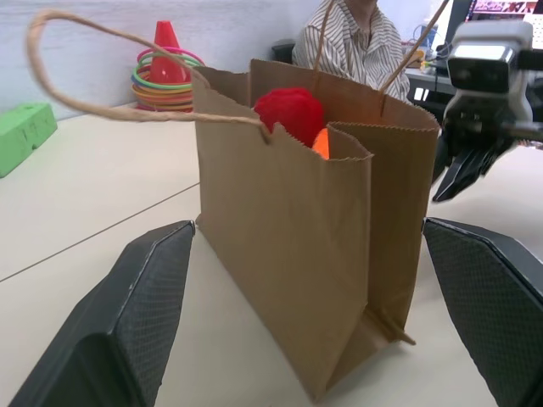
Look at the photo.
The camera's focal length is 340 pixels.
Give the depth of point (360, 70) relative to the camera. Answer in inches. Just the number.
39.1
Between point (142, 294) and point (380, 315), what's the distance? Answer in inches. Just the number.
8.2
I need to know which is nearer the camera, point (393, 383) or point (142, 294).
point (142, 294)
Of point (380, 315) and point (394, 47), which sits deeper in the scene?
point (394, 47)
What distance is point (405, 372) from the camera at? Answer in inches. Just the number.
8.8
